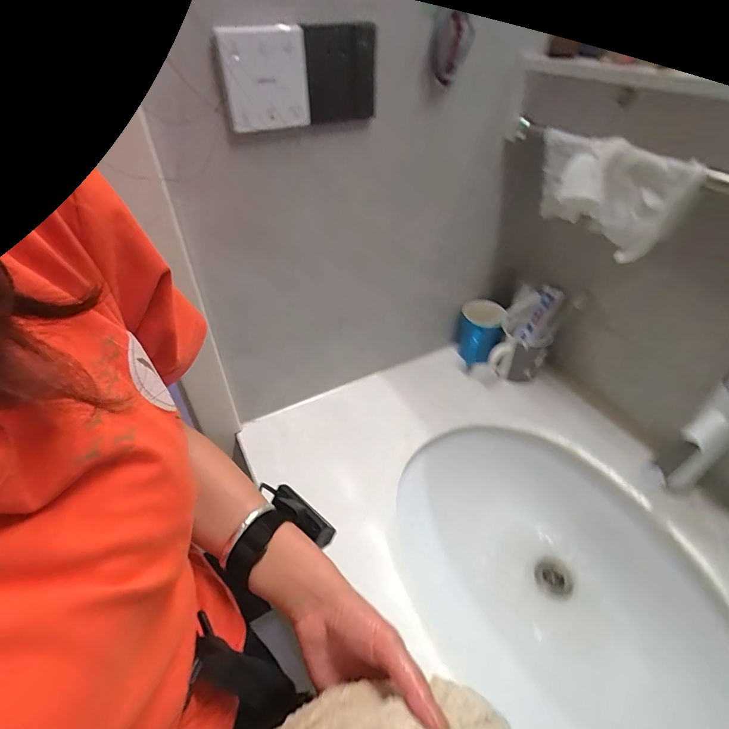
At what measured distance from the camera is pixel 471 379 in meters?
0.784

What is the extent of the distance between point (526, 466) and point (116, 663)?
657 millimetres

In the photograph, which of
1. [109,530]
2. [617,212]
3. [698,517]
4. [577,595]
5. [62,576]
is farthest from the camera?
[577,595]

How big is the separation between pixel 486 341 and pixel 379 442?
0.275 m

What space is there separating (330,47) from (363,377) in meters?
0.497

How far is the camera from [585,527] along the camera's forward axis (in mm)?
655

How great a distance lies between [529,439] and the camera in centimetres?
70.3

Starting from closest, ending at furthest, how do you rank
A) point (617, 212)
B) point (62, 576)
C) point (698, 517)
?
point (62, 576), point (617, 212), point (698, 517)

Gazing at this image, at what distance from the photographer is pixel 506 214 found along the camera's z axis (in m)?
0.680

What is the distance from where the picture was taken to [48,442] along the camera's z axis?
0.509 feet

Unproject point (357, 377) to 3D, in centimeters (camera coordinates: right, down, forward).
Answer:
(-1.4, 2.5, 77.2)

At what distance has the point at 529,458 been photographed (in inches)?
27.46

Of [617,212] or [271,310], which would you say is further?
[271,310]

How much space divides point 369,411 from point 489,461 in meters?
0.224

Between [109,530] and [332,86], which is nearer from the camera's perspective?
[109,530]

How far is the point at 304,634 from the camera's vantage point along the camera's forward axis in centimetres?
31.9

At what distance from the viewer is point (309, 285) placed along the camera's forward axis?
0.634 m

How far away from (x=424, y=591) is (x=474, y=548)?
0.107 metres

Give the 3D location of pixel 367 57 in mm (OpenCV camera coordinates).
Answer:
(3, -340, 457)

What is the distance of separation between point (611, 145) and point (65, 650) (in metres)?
0.652

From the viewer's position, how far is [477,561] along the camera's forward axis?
2.208 feet

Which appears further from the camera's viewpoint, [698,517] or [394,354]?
[394,354]

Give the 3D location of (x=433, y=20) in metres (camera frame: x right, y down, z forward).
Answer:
(0.079, -0.396, 0.475)
